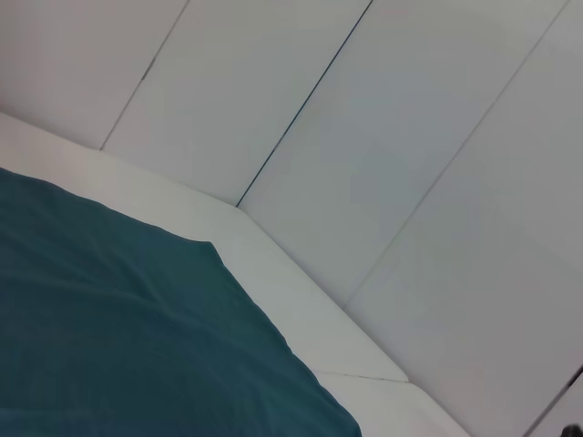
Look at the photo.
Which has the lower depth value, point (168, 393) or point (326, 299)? point (168, 393)
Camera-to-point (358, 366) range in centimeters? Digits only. 83
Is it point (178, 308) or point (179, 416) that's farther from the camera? point (178, 308)
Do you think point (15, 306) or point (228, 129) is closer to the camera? point (15, 306)
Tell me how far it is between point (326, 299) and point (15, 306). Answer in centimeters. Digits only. 67
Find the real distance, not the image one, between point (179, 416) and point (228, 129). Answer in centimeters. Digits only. 76
